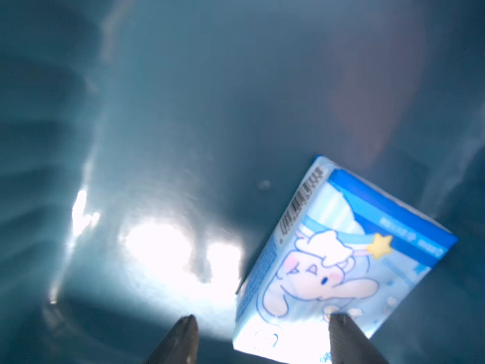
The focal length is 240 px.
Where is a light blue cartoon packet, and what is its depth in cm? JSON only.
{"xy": [352, 248], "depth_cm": 8.1}
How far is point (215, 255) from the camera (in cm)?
10.2
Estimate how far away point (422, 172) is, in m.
0.096
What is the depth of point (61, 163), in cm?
8.1
